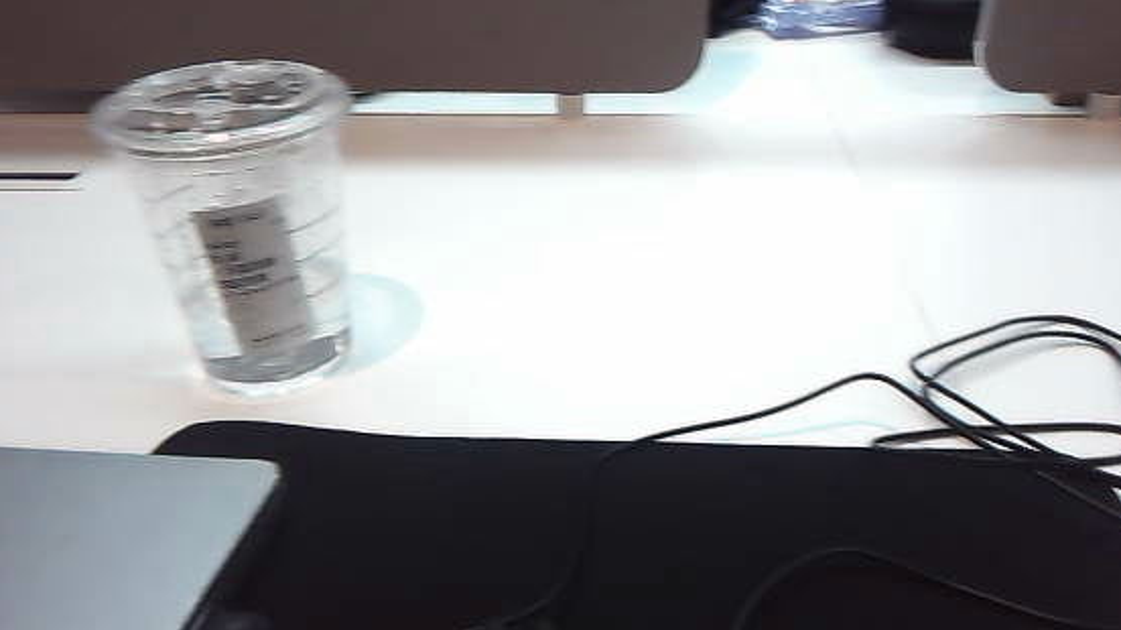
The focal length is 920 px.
(1) To get the cup centred in the shot as soon as possible, should the camera turn right or left? Format: JSON
Solution: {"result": "left"}
(2) If the gripper is at the image centre, which way, right or left, must it move in the image to get away from the cup? Format: JSON
Solution: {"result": "right"}
(3) When handing tools across in bottom-to-top image order, which of the cup or the laptop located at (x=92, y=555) passes over first? Format: JSON
Solution: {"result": "the laptop"}
(4) Does moving the laptop to the image centre require increasing its x-coordinate? Format: JSON
Solution: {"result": "yes"}
(5) If you push the laptop toward the centre of the photo, on which side of it are you, left or right? Format: JSON
Solution: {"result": "left"}
